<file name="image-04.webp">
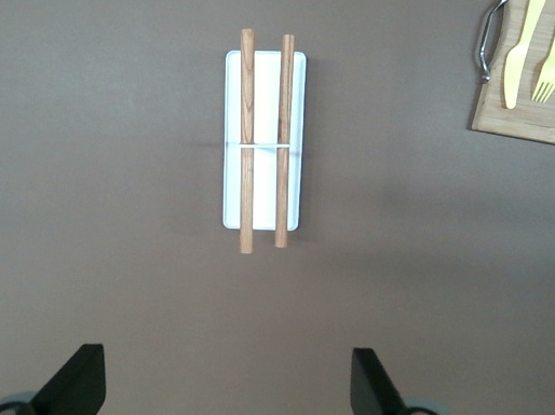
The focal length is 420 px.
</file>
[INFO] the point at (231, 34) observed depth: 21.8 inches
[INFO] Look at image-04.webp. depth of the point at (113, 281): 24.0 inches
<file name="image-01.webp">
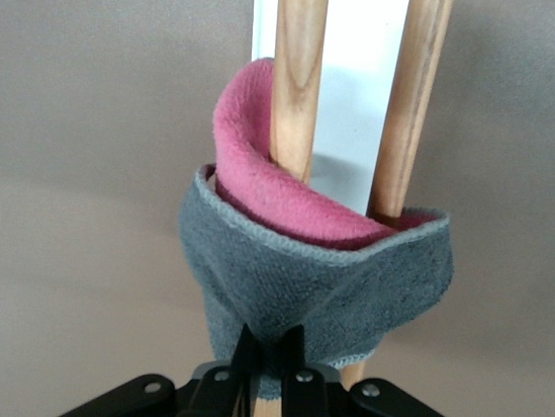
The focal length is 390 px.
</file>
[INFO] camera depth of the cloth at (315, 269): 4.9 inches
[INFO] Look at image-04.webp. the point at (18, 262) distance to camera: 23.6 inches
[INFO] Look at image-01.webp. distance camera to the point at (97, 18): 9.7 inches
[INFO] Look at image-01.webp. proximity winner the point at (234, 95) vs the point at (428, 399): the point at (234, 95)
